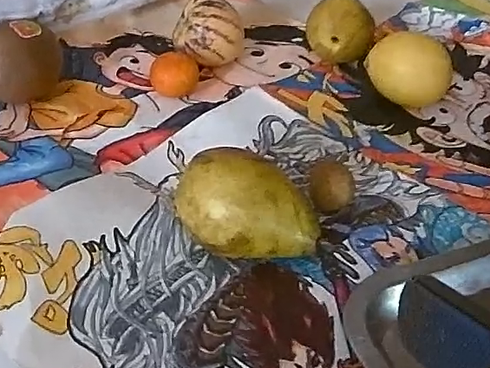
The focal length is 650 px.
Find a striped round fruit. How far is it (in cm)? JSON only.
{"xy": [210, 33], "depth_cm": 46.1}
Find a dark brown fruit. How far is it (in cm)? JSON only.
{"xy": [16, 60], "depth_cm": 40.4}
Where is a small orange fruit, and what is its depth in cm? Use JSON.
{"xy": [171, 72], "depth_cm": 43.9}
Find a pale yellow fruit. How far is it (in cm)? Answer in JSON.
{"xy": [407, 68], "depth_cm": 43.6}
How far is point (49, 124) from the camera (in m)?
0.407
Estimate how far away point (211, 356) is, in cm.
26.1
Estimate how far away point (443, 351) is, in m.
0.115
